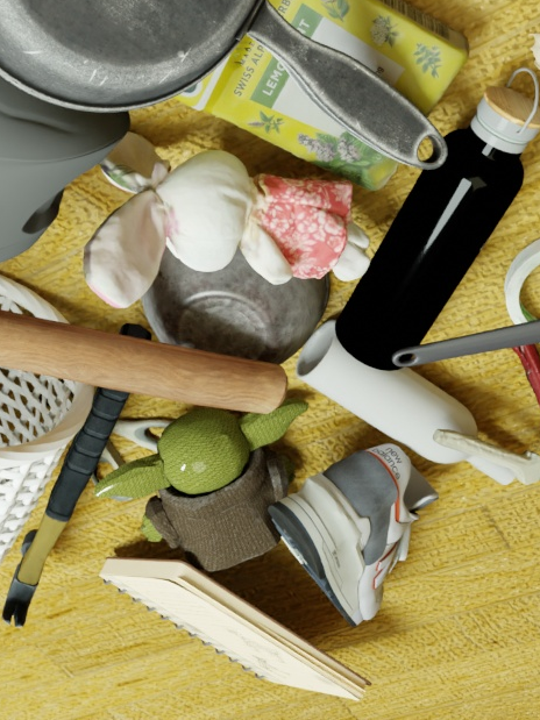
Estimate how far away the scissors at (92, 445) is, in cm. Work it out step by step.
Edges: (112, 390), (57, 519)
True span across the line of sight ≈ 12.0 cm
Span in the image = √((112 − 57)² + (519 − 390)²) = 140 px
Focal length ≈ 1070 px
Distance from the camera = focal length × true span / span in the image = 1070 × 12.0 / 140 = 91.7 cm
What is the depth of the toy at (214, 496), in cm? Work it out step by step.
Edges: (95, 488), (287, 488)
True span across the line of sight ≈ 15.9 cm
Span in the image = 287 − 95 = 192 px
Distance from the camera = focal length × true span / span in the image = 1070 × 15.9 / 192 = 88.6 cm
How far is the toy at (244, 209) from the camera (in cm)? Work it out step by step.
Edges: (103, 222), (366, 272)
True span across the line of sight ≈ 17.6 cm
Span in the image = √((366 − 103)² + (272 − 222)²) = 268 px
Distance from the camera = focal length × true span / span in the image = 1070 × 17.6 / 268 = 70.3 cm
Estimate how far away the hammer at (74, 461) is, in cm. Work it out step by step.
Edges: (143, 327), (7, 622)
True span across the line of sight ≈ 26.8 cm
Span in the image = √((143 − 7)² + (622 − 327)²) = 325 px
Distance from the camera = focal length × true span / span in the image = 1070 × 26.8 / 325 = 88.2 cm
